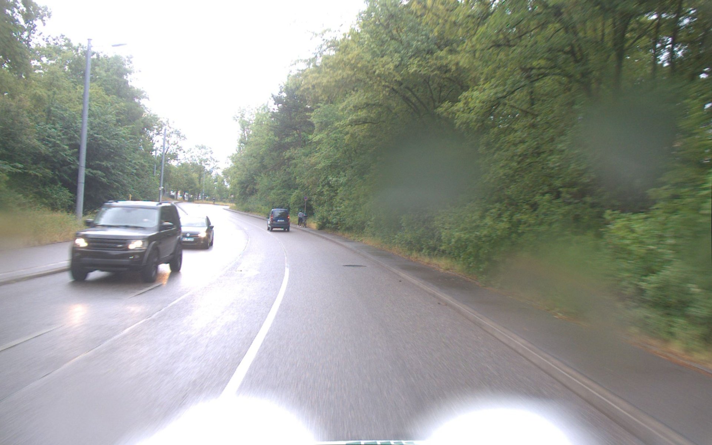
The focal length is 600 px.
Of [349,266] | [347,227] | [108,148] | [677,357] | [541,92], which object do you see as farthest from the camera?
[347,227]

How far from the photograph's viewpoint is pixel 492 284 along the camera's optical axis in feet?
44.5

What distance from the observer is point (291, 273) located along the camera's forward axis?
57.2 ft

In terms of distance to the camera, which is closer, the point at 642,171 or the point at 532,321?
the point at 532,321

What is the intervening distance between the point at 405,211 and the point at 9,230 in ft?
53.3

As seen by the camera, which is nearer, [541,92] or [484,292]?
[484,292]

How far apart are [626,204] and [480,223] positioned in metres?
3.37

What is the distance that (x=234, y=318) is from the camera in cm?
941

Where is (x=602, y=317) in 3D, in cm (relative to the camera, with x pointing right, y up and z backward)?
(342, -134, -850)

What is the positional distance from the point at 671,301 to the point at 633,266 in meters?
0.96

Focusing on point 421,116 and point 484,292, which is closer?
point 484,292

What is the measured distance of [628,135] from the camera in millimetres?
9924

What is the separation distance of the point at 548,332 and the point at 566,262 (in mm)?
3746

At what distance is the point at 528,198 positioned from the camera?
14.5 meters

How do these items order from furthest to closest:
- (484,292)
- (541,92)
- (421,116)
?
(421,116) > (541,92) > (484,292)

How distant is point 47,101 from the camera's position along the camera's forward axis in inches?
1552

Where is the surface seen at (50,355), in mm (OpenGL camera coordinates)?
(-3505, -1468, -6746)

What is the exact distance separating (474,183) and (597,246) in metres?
4.09

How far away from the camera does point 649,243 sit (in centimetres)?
857

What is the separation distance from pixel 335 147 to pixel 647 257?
38657 millimetres

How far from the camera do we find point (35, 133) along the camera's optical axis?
110 ft

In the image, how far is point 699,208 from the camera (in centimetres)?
801

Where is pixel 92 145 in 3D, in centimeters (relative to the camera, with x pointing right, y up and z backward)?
(-1602, 414, -3564)
